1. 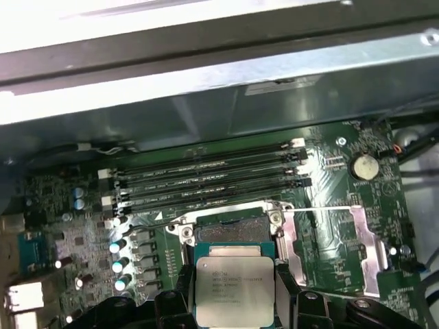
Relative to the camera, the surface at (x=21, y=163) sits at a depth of 0.171 m.
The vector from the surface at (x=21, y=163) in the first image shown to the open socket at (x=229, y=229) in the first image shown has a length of 0.150 m.
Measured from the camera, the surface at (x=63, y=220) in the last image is 0.218 m away.
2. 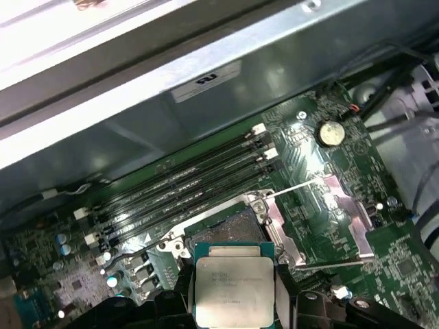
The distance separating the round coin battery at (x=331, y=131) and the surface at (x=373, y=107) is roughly 0.052 m.
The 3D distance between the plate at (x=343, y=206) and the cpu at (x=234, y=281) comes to 0.084 m.
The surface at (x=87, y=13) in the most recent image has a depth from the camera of 0.246 m.
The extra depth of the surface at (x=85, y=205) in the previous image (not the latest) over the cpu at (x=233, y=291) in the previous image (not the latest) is 0.070 m.
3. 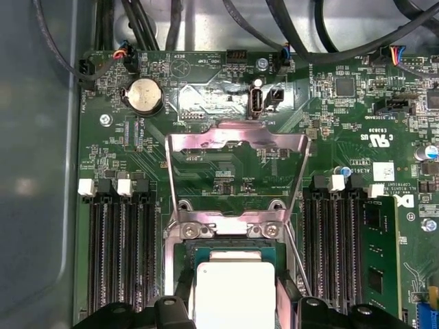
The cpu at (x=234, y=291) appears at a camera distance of 0.143 m.
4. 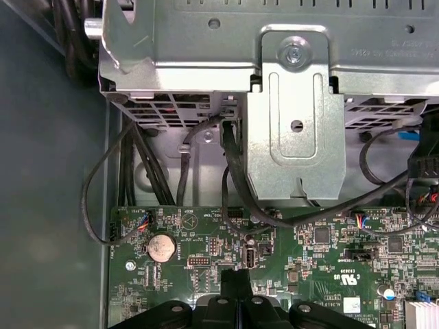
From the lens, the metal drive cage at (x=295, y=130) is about 0.133 m away.
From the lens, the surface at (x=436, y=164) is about 0.152 m away.
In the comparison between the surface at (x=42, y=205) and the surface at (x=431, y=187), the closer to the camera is the surface at (x=42, y=205).
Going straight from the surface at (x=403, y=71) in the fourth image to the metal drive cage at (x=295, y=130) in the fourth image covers 0.065 m.
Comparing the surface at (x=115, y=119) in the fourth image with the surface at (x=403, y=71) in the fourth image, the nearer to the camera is the surface at (x=403, y=71) in the fourth image.
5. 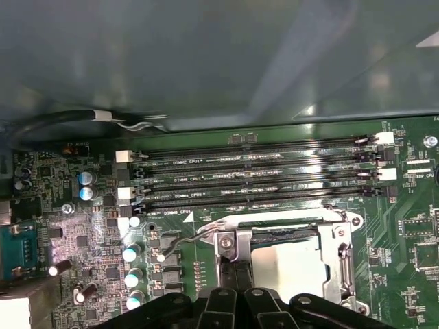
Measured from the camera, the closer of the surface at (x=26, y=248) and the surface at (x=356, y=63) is the surface at (x=356, y=63).
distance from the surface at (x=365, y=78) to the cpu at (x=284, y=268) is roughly 0.114 m
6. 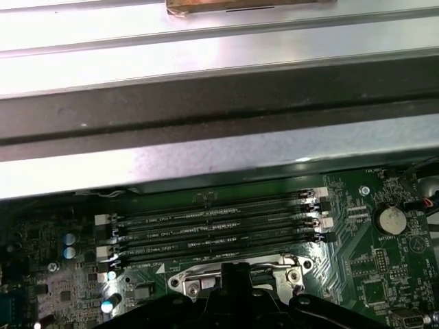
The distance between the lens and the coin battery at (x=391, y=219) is 0.196 m.
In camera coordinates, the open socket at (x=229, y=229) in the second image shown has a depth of 0.214 m.
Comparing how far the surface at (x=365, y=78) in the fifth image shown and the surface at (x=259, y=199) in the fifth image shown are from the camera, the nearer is the surface at (x=365, y=78) in the fifth image shown.
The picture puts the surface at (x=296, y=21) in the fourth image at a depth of 0.137 m.
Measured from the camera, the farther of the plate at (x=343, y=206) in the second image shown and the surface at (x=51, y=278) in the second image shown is the surface at (x=51, y=278) in the second image shown.
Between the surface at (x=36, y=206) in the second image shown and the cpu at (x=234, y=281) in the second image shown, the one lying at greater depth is the surface at (x=36, y=206) in the second image shown.
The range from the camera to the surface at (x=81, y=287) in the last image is 0.188 m.
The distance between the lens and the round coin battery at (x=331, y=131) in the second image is 0.216 m.
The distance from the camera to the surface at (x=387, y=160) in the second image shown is 0.235 m.
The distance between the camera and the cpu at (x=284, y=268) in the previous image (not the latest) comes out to 0.162 m.
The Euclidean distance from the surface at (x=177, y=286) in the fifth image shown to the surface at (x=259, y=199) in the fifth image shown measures 0.072 m.
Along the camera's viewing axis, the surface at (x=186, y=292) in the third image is 0.125 m out.
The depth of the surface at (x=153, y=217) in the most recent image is 0.195 m.
